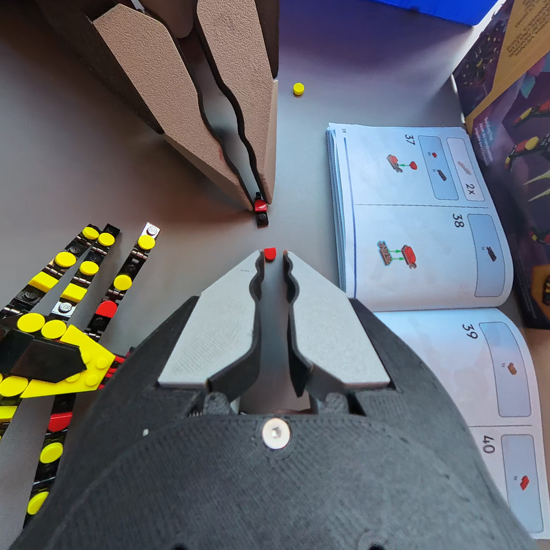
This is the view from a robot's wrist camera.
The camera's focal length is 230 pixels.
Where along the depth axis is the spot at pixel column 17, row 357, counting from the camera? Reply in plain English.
Approximately 0.094 m.
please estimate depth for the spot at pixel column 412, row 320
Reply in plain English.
Maybe 0.146 m.
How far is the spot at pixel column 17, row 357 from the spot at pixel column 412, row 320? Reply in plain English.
Approximately 0.198 m.
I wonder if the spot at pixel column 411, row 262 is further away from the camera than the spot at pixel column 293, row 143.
No
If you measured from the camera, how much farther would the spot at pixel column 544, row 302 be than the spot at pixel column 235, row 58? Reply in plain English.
Roughly 0.033 m.
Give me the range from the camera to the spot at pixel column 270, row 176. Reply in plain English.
Roughly 0.143 m from the viewpoint.
